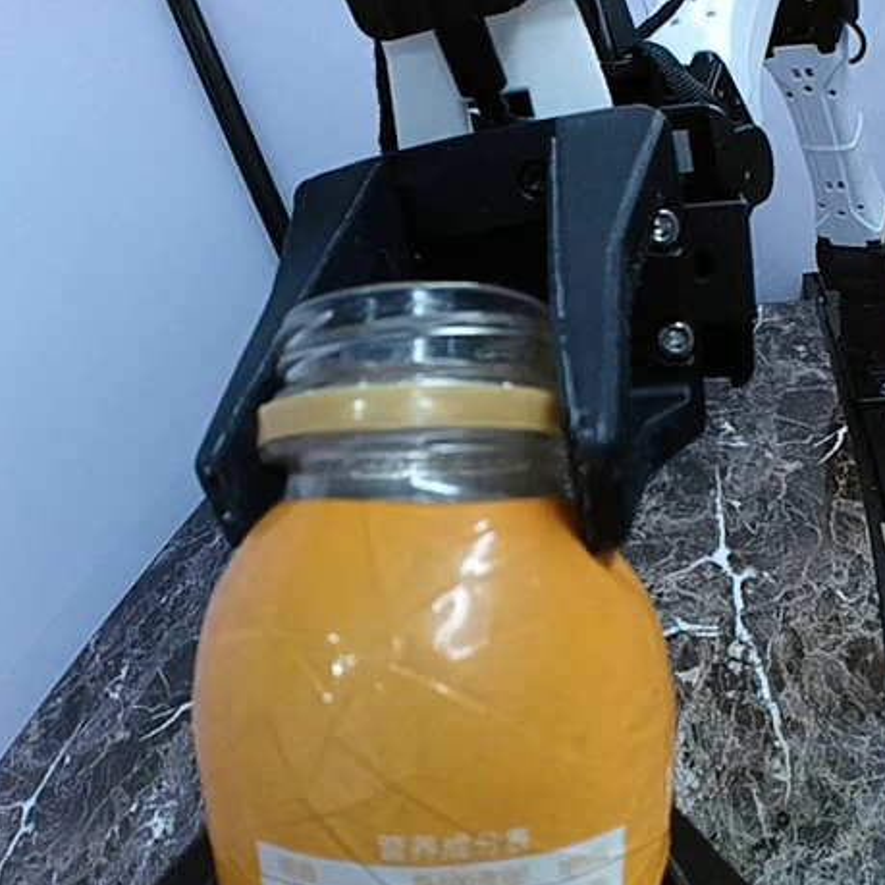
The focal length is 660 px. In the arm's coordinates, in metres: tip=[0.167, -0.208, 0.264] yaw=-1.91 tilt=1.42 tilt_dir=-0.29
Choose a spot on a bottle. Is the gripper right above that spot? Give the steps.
Bottle: at (436, 695)
Going straight down, the gripper lands at: (447, 811)
Error right in the picture ≈ 0.015 m
Error up in the picture ≈ -0.015 m (measured parallel to the ground, though from here the point appears above the landing spot)
Picture right, in the arm's axes = (cos(yaw), sin(yaw)) = (cos(-1.91), sin(-1.91)) = (-0.333, -0.943)
Picture up, in the arm's axes = (-sin(yaw), cos(yaw)) = (0.943, -0.333)
Move = error right * picture right + error up * picture up = 0.015 * (-0.333, -0.943) + (-0.015) * (0.943, -0.333) = (-0.019, -0.009) m
New position = tip + move = (0.167, -0.208) + (-0.019, -0.009) = (0.148, -0.217) m
Length of the move = sqrt((-0.019)^2 + (-0.009)^2) = 0.021 m
Lined up (within 0.02 m)? 0.021 >= 0.02, so no
